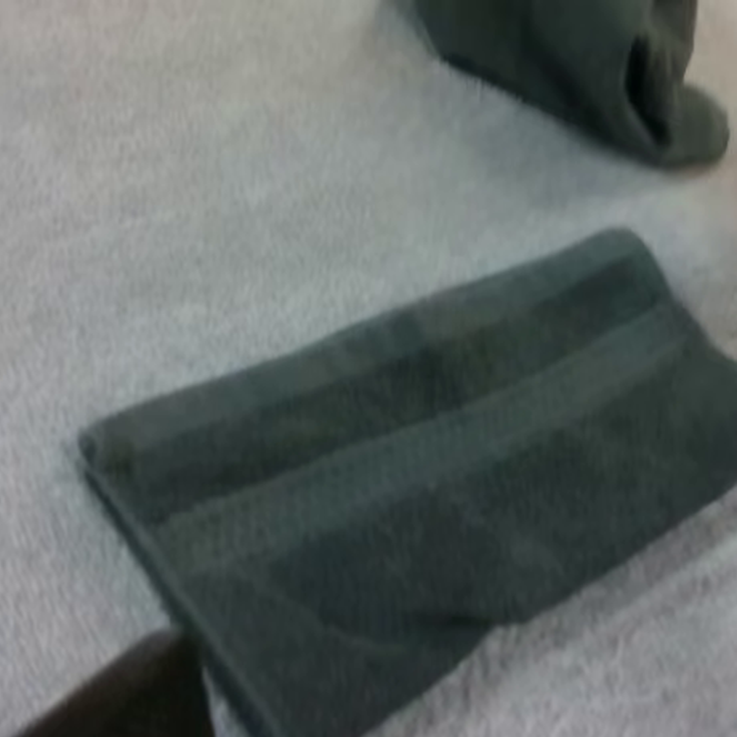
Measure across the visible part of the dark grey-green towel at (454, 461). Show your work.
Physical span ≈ 13.3 cm
Edge pixels: (363, 323), (550, 605)
Apparent span = √((550 − 363)² + (605 − 323)²) = 338 px
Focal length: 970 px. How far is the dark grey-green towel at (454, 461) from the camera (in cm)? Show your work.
Distance from the camera = focal length × physical span ÷ apparent span = 970 × 13.3 ÷ 338 = 38.2 cm
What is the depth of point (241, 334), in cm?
36.8
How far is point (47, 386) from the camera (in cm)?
32.9
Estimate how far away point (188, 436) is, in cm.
34.1
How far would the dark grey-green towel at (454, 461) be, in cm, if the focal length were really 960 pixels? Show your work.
Distance from the camera = focal length × physical span ÷ apparent span = 960 × 13.3 ÷ 338 = 37.8 cm
